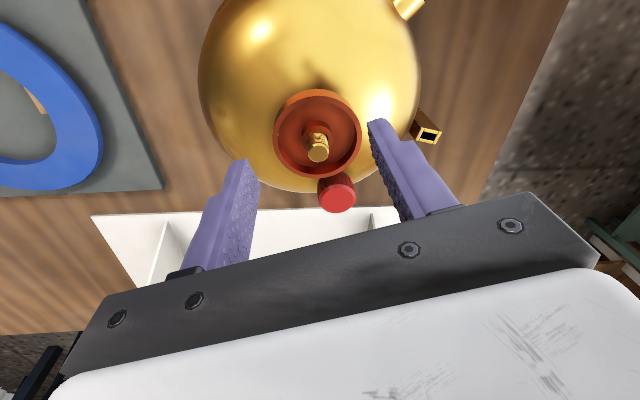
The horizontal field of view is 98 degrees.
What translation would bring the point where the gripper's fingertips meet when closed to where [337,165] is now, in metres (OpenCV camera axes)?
(0.017, 0.001, 0.034)

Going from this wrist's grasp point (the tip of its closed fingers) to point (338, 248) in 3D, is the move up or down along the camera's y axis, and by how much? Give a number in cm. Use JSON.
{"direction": "down", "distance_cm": 3.5}

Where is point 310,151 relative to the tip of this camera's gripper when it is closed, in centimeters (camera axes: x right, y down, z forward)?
(0.0, -0.3, 0.4)

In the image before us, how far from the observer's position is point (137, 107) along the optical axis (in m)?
0.258

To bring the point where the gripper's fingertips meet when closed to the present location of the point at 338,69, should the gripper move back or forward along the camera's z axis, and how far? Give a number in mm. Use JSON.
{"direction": "forward", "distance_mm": 22}

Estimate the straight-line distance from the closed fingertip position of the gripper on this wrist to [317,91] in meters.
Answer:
0.038

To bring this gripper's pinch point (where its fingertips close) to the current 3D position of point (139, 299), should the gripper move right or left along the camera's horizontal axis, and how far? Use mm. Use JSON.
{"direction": "left", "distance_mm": 41}

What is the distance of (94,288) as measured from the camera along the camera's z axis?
1.361 ft

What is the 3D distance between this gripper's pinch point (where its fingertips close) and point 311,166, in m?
0.039

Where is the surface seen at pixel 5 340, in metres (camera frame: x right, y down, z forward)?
(-2.236, 0.999, 1.987)

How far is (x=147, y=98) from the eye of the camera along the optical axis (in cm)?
25.3

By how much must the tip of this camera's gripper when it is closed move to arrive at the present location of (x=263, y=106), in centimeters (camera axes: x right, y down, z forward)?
(-3.2, -3.8, 3.3)

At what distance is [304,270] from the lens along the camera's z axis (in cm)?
6.3

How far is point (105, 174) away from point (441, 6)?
349 mm

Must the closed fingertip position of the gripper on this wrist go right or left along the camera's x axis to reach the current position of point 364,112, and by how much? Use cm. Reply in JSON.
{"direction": "right", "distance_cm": 3.6}

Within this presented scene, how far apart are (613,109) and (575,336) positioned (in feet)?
5.652

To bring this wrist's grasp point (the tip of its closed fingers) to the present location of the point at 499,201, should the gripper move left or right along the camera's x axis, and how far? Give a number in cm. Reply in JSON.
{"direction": "right", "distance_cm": 4.5}

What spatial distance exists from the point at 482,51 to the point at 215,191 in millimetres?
300

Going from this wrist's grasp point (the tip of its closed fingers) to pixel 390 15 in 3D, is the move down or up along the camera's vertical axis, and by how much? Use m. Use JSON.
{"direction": "up", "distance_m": 0.091}

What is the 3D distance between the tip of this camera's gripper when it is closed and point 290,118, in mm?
33
